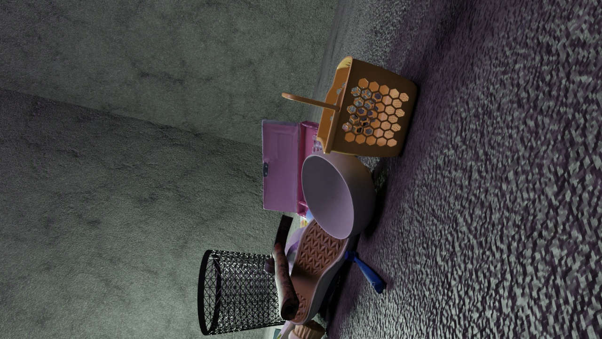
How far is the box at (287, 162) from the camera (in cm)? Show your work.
Opposite edges: (290, 122), (287, 212)
Real span parallel to the image plane ≈ 20.3 cm
Span in the image = √((290 − 287)² + (212 − 122)²) = 90 px
Focal length ≈ 430 px
Distance from the camera = focal length × real span ÷ span in the image = 430 × 20.3 ÷ 90 = 97.0 cm
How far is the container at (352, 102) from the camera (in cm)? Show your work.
Opposite edges: (281, 95), (416, 95)
Real span parallel to the image plane ≈ 19.2 cm
Span in the image = 416 − 281 = 135 px
Distance from the camera = focal length × real span ÷ span in the image = 430 × 19.2 ÷ 135 = 61.2 cm
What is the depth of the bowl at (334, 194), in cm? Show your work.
Opposite edges: (338, 153), (338, 239)
Real span parallel to the image plane ≈ 12.8 cm
Span in the image = 239 − 153 = 86 px
Distance from the camera = focal length × real span ÷ span in the image = 430 × 12.8 ÷ 86 = 64.0 cm
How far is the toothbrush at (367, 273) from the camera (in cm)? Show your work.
Opposite edges: (346, 251), (383, 290)
Real span parallel to the image plane ≈ 7.3 cm
Span in the image = √((383 − 346)² + (290 − 251)²) = 54 px
Distance from the camera = focal length × real span ÷ span in the image = 430 × 7.3 ÷ 54 = 58.1 cm
